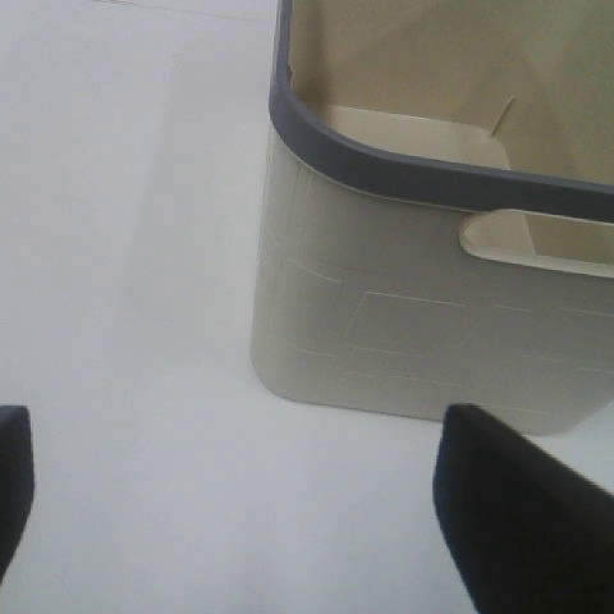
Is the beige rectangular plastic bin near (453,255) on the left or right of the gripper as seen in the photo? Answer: right
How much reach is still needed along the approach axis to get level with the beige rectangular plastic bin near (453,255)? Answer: 0.15 m
